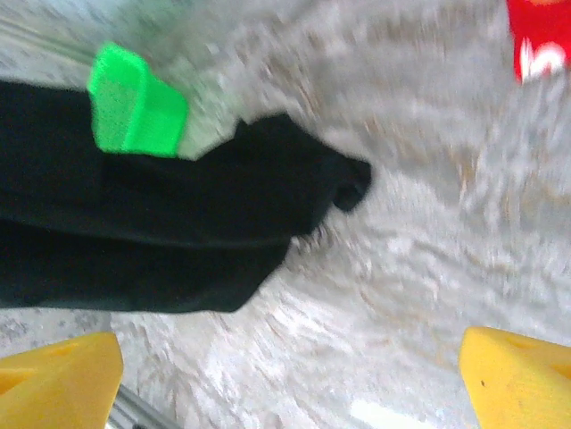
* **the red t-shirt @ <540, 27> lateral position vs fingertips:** Right 17 cm.
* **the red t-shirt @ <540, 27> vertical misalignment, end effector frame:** Up 9 cm.
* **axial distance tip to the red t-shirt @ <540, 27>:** 20 cm.
